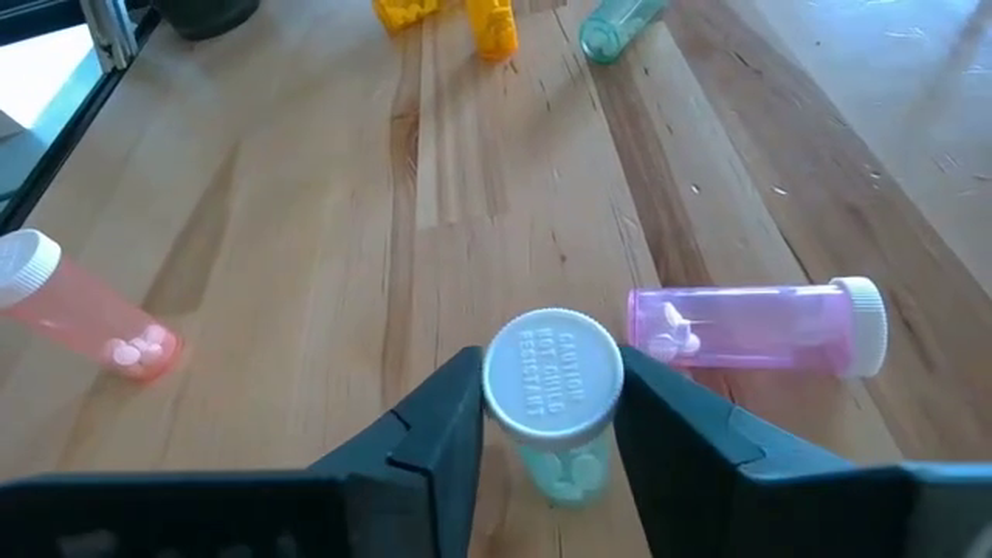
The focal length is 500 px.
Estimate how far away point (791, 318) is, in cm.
14.4
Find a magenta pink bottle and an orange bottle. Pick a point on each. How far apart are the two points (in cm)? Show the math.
Magenta pink bottle: at (56, 299), depth ≈ 15.5 cm
Orange bottle: at (493, 30), depth ≈ 26.1 cm
Difference in the image plane ≈ 19.1 cm
Depth difference = 26.1 - 15.5 = 10.6 cm
Straight-line distance = sqrt(difference in the image plane^2 + depth difference^2) = sqrt(19.1^2 + 10.6^2) = 21.8 cm
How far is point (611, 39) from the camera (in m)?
0.243
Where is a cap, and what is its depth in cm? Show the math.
Position in the image: (552, 366)
Edge pixels: (552, 309), (552, 450)
Apparent span = 450 - 309 = 141 px
Physical span ≈ 2.7 cm
Depth = focal length * physical span / apparent span = 500 * 2.7 / 141 = 9.6 cm
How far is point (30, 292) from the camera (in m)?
0.147
